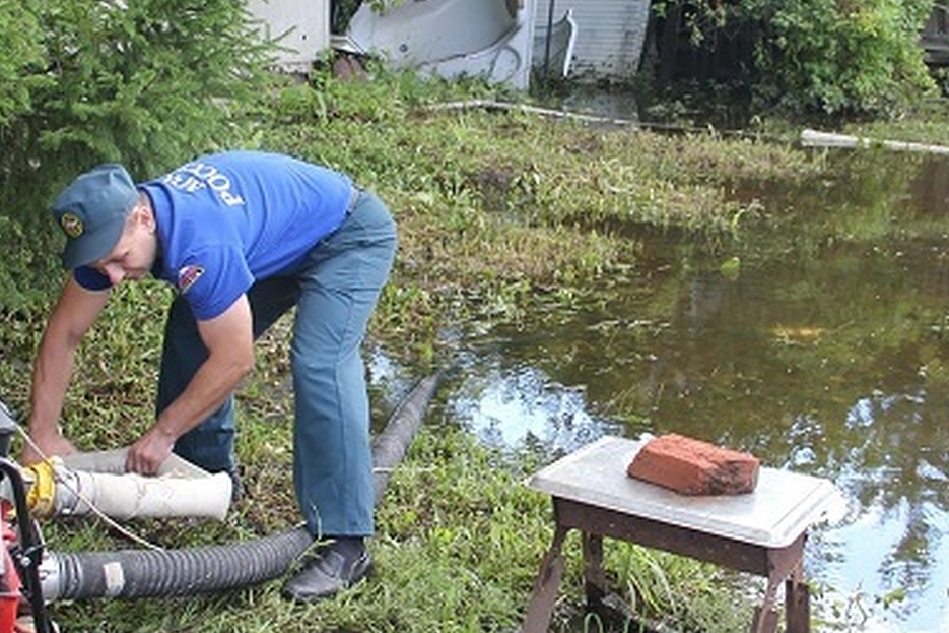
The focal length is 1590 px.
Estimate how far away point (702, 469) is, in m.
4.17
